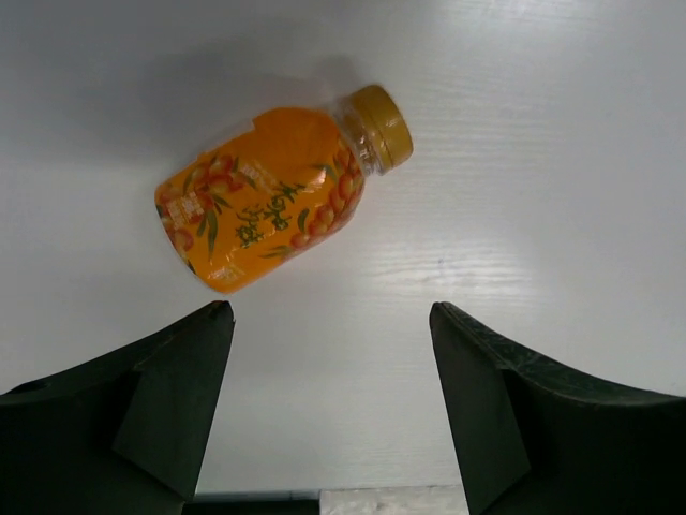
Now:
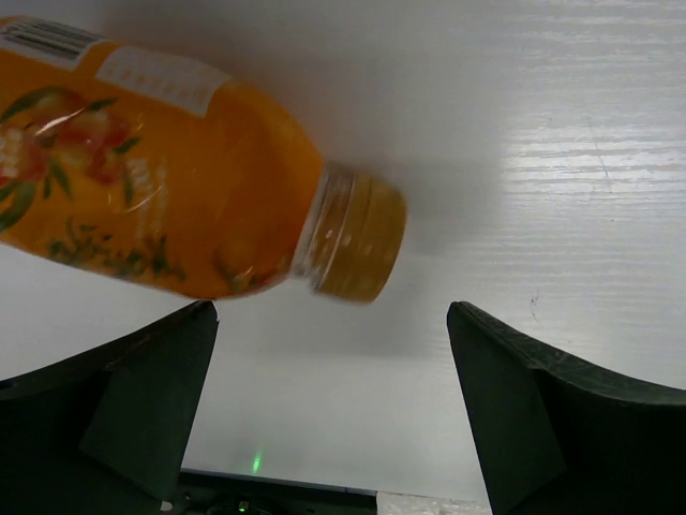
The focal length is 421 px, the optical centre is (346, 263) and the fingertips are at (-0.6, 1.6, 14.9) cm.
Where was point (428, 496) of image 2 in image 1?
[369, 487]
